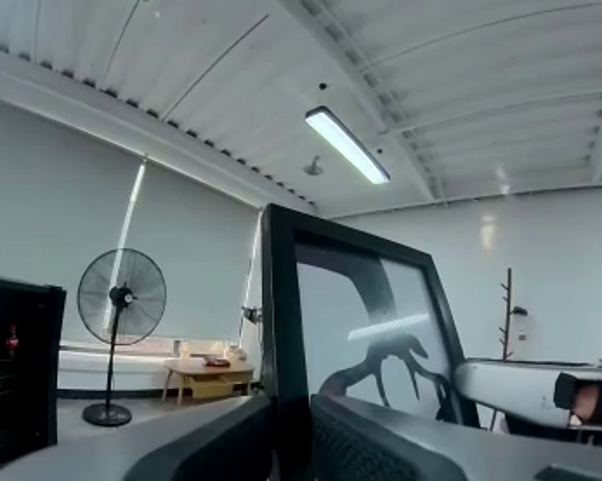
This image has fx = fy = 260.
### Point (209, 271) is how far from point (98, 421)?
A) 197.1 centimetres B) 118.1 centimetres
A)

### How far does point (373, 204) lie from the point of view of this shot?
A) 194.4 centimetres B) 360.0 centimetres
B)

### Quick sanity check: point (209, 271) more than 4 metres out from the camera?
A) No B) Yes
A)

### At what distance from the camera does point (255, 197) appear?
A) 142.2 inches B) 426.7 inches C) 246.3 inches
A)

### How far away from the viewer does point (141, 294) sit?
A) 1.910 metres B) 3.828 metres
A)

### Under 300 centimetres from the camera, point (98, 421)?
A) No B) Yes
B)

